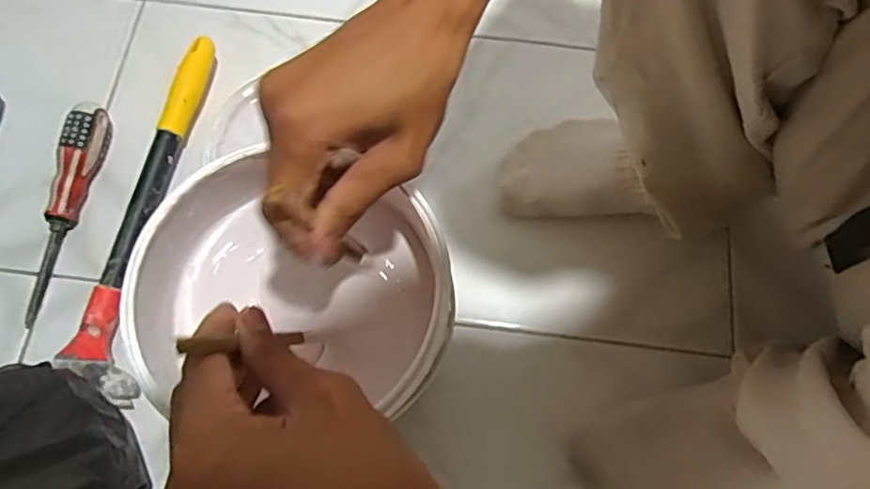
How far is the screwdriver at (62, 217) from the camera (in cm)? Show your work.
Edge pixels: (96, 103), (29, 328)
Actual size across the view ~ 20.9 cm
Size in the image = sqrt((96 - 29)**2 + (328 - 103)**2) = 235 px
Focal length ~ 580 px
Depth = focal length * actual size / size in the image = 580 * 20.9 / 235 = 51.6 cm
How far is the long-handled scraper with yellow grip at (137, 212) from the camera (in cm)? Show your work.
Edge pixels: (214, 43), (79, 361)
Actual size across the view ~ 30.8 cm
Size in the image = sqrt((214 - 79)**2 + (361 - 43)**2) = 345 px
Depth = focal length * actual size / size in the image = 580 * 30.8 / 345 = 51.8 cm
